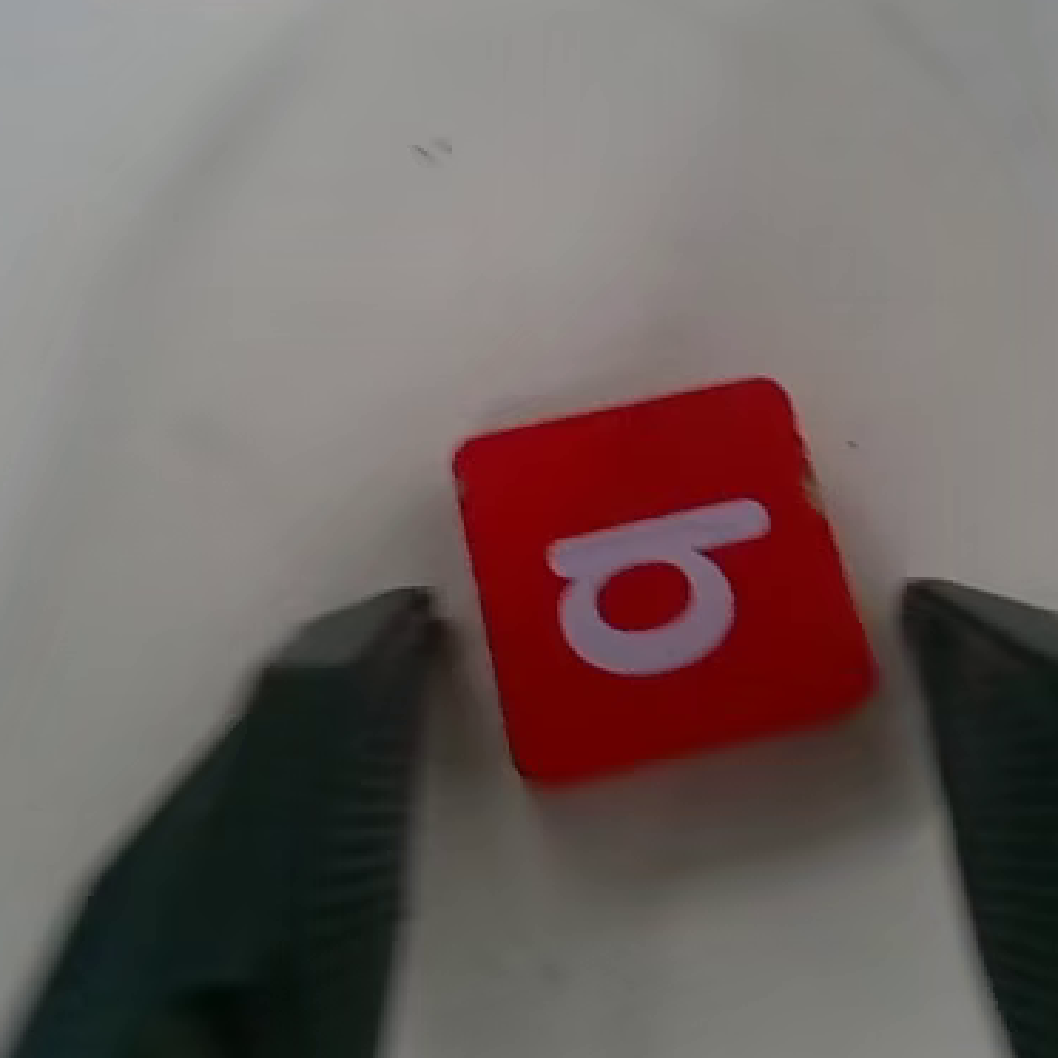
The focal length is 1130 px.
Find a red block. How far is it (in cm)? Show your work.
Pixel: (669, 610)
Opposite edges: (485, 618), (832, 541)
Apparent size = √((832 − 485)² + (618 − 541)²) = 355 px
Real size ≈ 3.1 cm
Distance = focal length × real size / apparent size = 1130 × 3.1 / 355 = 9.9 cm
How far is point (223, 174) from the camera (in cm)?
12.3
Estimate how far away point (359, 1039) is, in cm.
7.6
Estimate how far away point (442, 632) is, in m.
0.106
